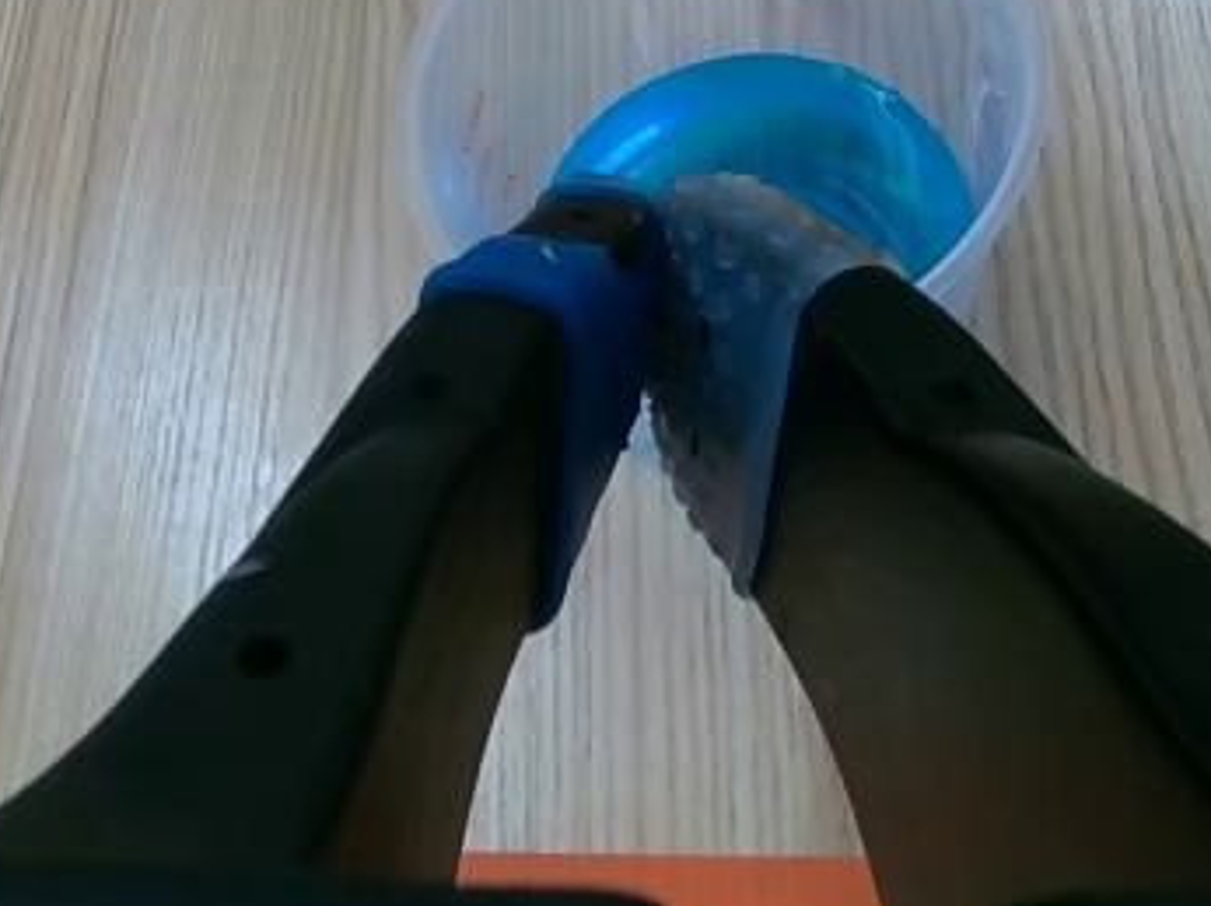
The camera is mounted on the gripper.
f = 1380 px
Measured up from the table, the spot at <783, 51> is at 0.051m.
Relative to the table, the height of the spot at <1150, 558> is 0.174m.
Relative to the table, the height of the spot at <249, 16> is 0.000m.
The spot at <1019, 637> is 0.171m above the table.
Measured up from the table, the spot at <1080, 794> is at 0.172m.
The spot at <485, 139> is 0.072m above the table.
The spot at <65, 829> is 0.196m above the table.
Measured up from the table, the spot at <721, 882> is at 0.000m.
